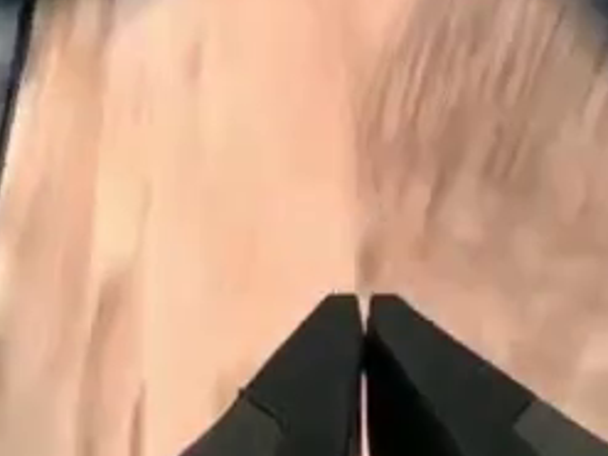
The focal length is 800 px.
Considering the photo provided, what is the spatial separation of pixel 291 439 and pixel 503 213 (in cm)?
33.6

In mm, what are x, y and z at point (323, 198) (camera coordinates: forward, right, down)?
(452, 11, -17)

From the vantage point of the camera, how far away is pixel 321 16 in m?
0.537

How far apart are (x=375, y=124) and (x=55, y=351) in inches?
9.17

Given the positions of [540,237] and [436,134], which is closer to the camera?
[540,237]

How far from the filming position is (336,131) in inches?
18.65

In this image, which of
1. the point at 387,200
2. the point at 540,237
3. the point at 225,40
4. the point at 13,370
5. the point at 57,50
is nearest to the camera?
the point at 540,237

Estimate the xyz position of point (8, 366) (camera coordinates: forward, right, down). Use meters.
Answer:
(0.493, -0.181, 0.084)

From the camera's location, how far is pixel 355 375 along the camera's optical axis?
0.079 metres

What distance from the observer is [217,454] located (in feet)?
0.209

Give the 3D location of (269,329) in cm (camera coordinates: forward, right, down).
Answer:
(42.0, -1.8, 5.2)

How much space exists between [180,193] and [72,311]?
98 millimetres

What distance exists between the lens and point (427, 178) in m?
0.425

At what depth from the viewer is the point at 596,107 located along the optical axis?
1.285 feet

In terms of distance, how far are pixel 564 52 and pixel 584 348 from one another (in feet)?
0.543

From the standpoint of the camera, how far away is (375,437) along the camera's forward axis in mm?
92

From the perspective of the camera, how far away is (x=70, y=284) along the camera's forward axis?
20.04 inches

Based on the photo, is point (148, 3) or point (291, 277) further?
point (148, 3)

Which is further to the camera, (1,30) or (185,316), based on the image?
(1,30)

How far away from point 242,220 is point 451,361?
0.392m

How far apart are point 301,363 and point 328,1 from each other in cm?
49.1

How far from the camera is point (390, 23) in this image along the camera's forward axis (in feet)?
1.646

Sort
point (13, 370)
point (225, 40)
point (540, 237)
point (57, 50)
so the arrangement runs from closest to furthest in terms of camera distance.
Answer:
point (540, 237) < point (13, 370) < point (225, 40) < point (57, 50)
